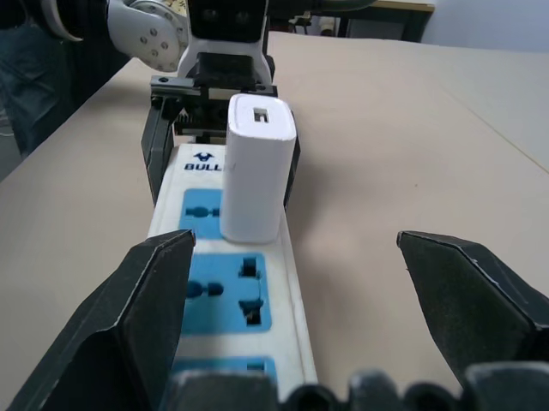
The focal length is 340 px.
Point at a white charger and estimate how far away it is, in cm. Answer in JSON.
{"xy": [262, 133], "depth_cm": 11.0}
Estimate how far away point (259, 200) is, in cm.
12.0
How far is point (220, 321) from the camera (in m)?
0.10
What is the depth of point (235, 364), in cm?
9.6
